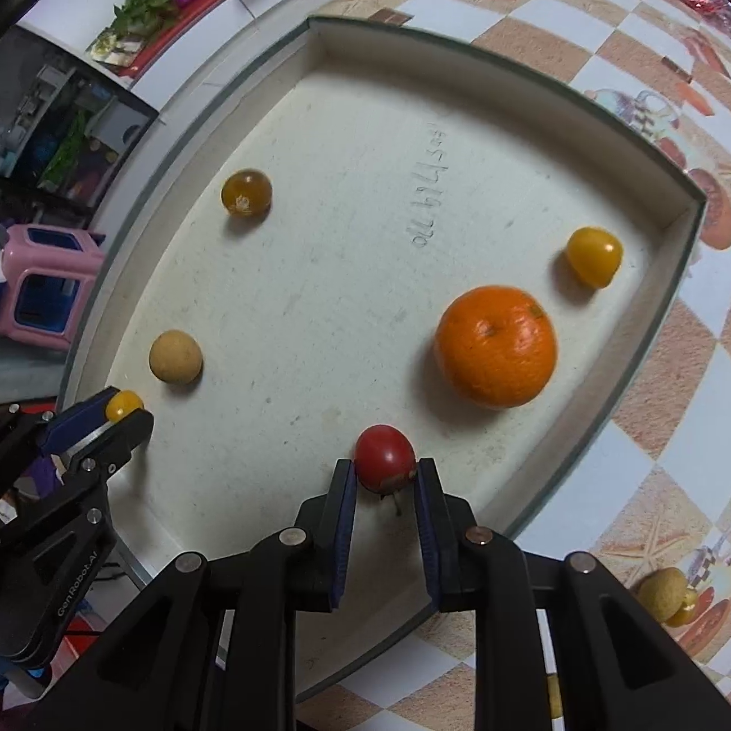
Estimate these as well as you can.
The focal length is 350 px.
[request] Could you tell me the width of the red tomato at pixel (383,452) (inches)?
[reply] About 0.8 in.
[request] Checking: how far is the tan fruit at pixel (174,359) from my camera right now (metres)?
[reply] About 0.129 m.
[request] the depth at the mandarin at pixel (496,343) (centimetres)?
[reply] About 9.2 cm.
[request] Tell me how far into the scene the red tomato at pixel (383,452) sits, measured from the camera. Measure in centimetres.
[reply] About 11.6 cm.
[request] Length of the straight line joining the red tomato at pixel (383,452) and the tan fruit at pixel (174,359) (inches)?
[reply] About 3.8 in.
